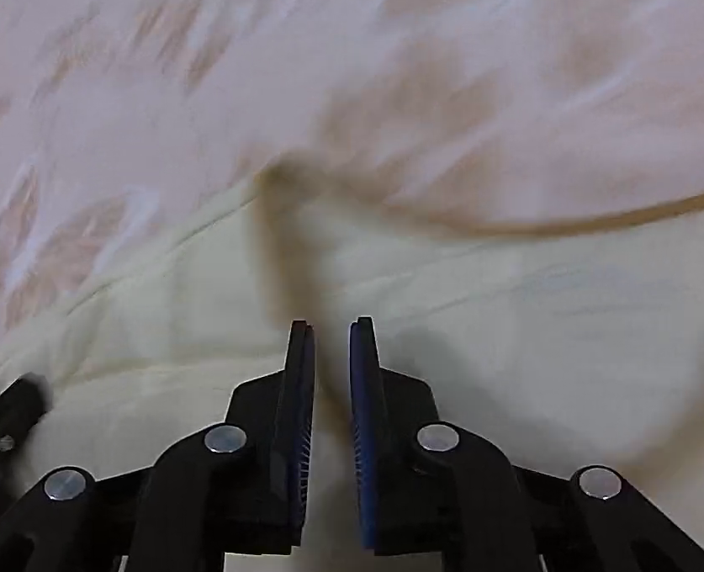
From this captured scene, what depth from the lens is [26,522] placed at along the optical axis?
0.060 metres

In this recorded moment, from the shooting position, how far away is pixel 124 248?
0.681 ft

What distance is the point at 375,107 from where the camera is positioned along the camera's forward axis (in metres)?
0.199

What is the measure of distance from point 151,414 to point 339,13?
0.202m

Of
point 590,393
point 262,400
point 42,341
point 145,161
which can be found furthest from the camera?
point 145,161

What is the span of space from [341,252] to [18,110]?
0.298 metres

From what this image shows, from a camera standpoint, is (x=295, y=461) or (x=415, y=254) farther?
(x=415, y=254)

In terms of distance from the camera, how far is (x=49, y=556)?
5.6 centimetres

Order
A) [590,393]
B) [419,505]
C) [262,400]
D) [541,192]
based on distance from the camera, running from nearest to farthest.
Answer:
[419,505], [262,400], [590,393], [541,192]

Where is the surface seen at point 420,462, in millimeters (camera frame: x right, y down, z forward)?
(11, 29, 82)

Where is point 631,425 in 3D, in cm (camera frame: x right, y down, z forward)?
(7.3, 3.9, 12.1)

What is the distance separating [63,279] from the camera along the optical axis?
0.212 m

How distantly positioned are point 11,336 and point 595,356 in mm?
238

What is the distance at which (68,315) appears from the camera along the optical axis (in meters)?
0.201

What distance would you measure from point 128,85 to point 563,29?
0.775ft

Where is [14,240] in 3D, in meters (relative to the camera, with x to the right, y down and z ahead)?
(-0.181, -0.019, 0.238)

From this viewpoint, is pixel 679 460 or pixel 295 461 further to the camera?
pixel 679 460

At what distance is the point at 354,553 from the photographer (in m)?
0.130

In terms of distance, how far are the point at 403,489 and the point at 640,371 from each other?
0.278 ft

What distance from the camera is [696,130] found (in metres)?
0.148

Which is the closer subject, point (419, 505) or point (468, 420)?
point (419, 505)

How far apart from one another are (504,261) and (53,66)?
357 mm

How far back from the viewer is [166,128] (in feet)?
0.772
